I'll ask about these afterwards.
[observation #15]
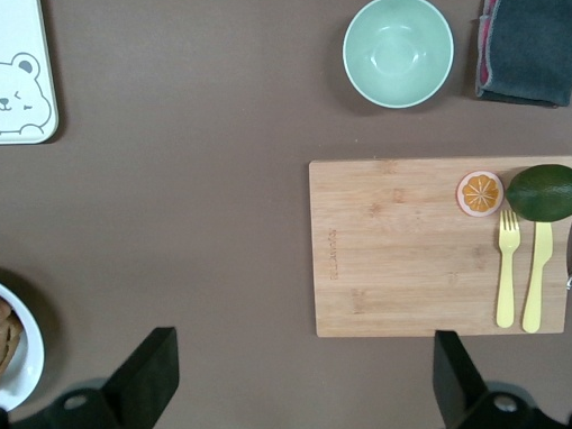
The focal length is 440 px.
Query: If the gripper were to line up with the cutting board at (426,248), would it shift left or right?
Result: right
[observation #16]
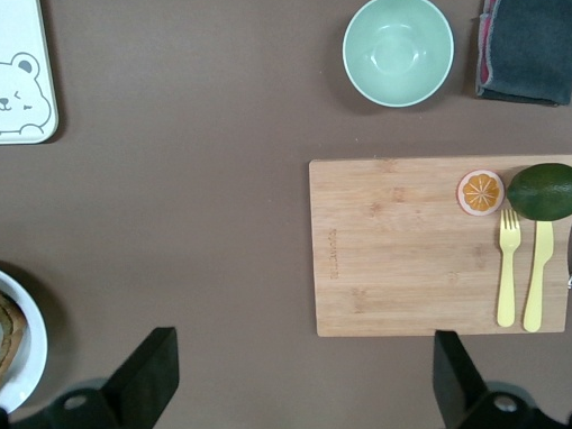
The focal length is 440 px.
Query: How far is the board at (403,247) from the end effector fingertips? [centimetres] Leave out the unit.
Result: 40.8
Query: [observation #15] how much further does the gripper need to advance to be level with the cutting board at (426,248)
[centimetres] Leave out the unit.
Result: 39.0
